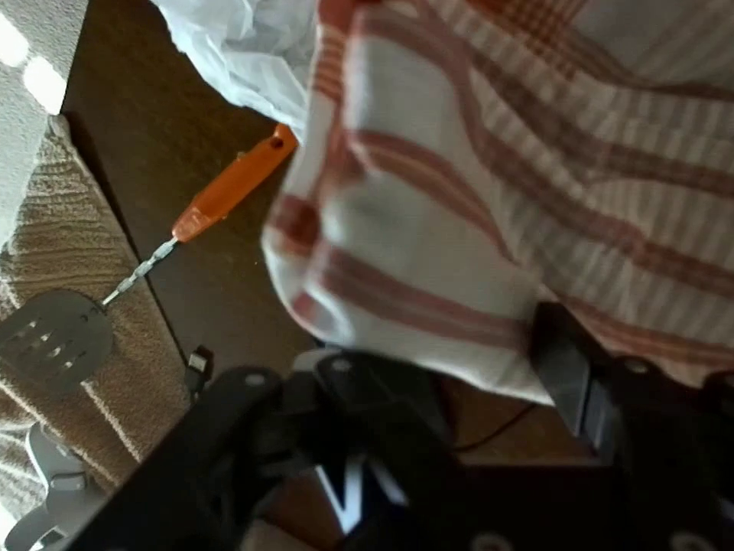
Please report the distance between the lens and the orange-handled spatula at (194, 219).
Answer:
0.299 meters.
How far away from the viewer does the brown cloth at (75, 229) sit?
Answer:
0.362 meters.
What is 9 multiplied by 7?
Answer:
Sixty-three
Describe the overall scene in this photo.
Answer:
A black gripper reaches in from the bottom of the view, up against a striped cloth above a dark brown surface. A kitchen utensil, a brown towel and a crinkled white plastic item are also in view on the left and at the top.
Kindly provide the distance between the orange-handled spatula at (194, 219) and the surface at (206, 338).
Answer:
0.107 meters.
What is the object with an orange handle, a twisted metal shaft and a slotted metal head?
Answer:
It is a slotted spatula or turner.
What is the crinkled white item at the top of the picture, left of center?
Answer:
It looks like a white plastic bag.
